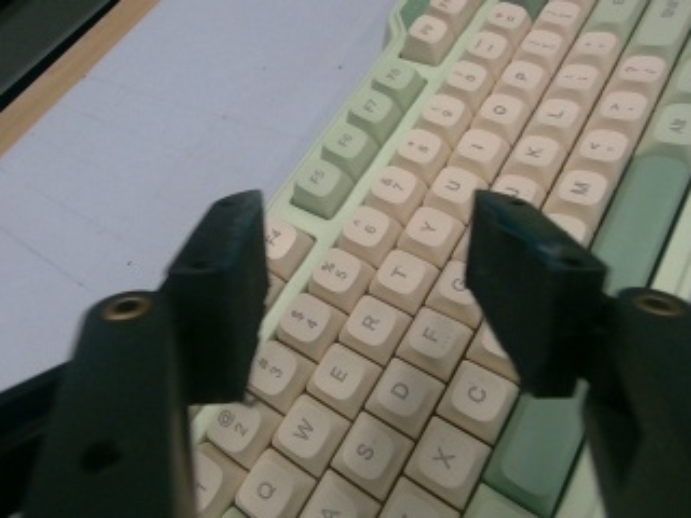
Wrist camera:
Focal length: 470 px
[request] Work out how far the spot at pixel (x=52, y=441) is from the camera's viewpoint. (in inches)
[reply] Roughly 2.1 in from the viewpoint.
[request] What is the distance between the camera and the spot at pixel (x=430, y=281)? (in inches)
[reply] The depth is 6.0 in.
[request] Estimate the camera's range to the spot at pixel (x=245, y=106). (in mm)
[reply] About 271 mm from the camera.
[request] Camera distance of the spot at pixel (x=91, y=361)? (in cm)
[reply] Approximately 6.4 cm.
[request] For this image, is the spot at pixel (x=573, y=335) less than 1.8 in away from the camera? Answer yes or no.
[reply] No.
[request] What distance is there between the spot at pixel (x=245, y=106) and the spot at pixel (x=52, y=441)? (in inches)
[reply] approx 9.7 in
